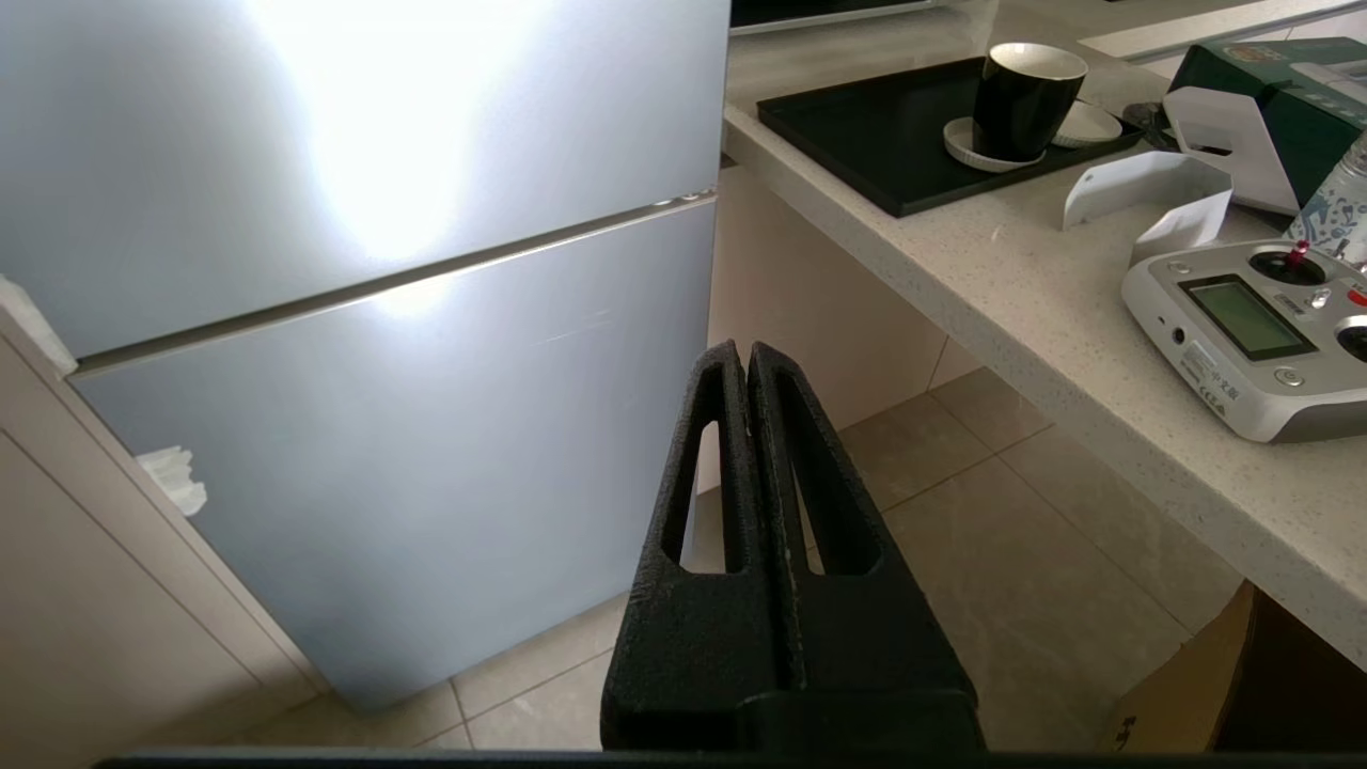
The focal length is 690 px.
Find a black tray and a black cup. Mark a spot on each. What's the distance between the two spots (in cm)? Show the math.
Black tray: pixel (866, 124), depth ≈ 75.4 cm
Black cup: pixel (1032, 73), depth ≈ 66.1 cm
Offset across the image ≈ 13.7 cm
Depth offset = 75.4 - 66.1 = 9.3 cm
Straight-line distance = sqrt(offset across the image^2 + depth offset^2) = sqrt(13.7^2 + 9.3^2) = 16.6 cm
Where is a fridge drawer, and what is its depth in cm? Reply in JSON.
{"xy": [424, 428], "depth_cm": 76.1}
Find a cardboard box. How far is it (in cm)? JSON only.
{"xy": [1255, 690], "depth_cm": 82.3}
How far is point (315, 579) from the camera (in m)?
0.83
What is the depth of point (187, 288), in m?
0.55
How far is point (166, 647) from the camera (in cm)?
89.0
